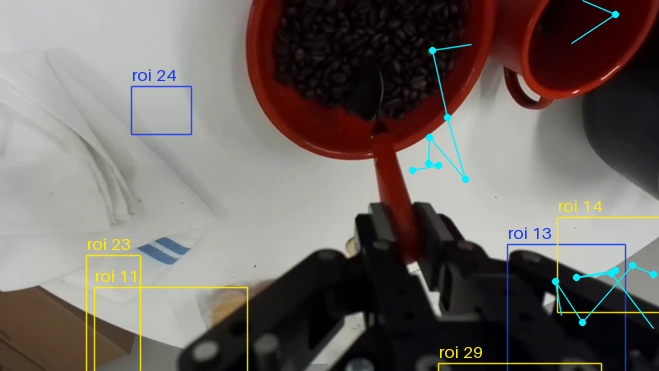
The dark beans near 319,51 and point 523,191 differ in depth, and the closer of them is the dark beans near 319,51.
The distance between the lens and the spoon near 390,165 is 18 cm.
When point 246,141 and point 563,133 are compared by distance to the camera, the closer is point 246,141.
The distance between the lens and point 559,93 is 26 cm.
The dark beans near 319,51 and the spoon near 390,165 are 12 cm apart.
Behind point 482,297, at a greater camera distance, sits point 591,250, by 44 cm.
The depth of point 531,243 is 49 cm.
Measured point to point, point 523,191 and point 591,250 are 20 cm apart.
